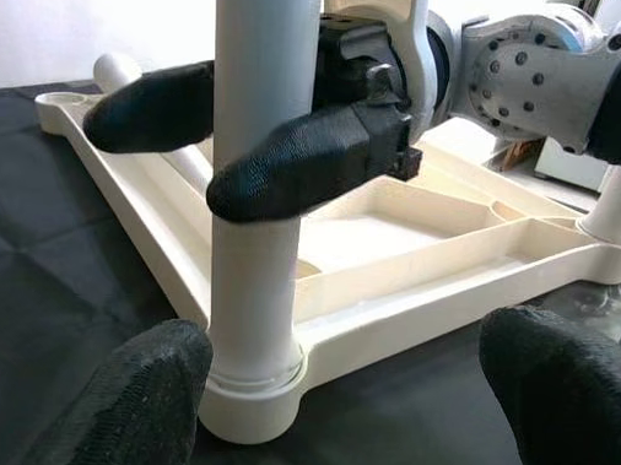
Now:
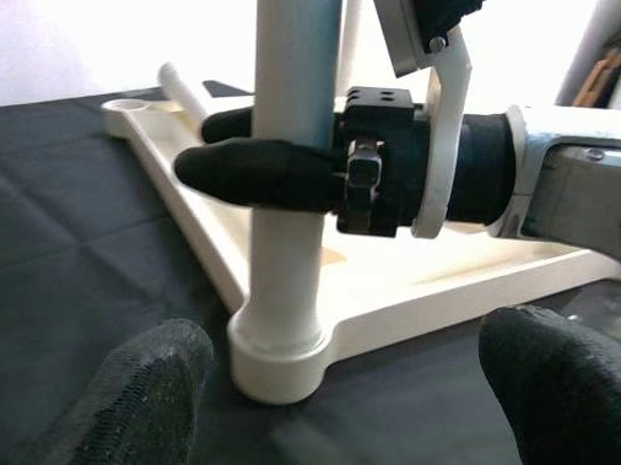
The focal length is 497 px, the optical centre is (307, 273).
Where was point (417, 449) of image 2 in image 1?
out of view
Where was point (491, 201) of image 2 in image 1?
moved
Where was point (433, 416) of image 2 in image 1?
[415, 443]
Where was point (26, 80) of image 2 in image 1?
out of view
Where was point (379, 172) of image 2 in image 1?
moved
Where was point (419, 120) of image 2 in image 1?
moved
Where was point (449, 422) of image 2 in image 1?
[432, 449]
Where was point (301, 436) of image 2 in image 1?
out of view
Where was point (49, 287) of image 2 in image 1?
out of view
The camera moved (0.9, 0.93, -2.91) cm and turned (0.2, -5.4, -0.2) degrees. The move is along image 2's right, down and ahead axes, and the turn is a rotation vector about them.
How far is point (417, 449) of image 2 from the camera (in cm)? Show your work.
Same point in image 1: out of view, so can't triangulate
Estimated depth ≈ 26.6 cm
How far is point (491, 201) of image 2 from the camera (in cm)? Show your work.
Same point in image 1: it moved, so can't triangulate
Estimated depth ≈ 21.0 cm
